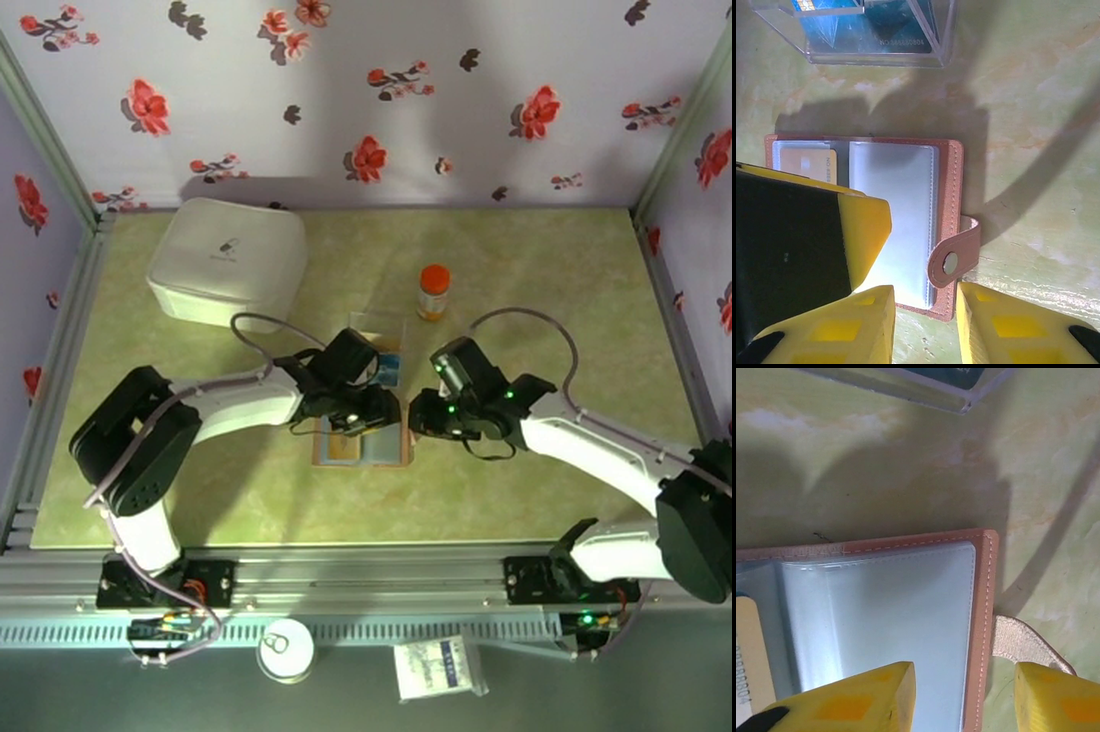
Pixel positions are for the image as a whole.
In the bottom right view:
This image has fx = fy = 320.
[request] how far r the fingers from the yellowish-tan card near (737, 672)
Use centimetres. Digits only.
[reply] 6
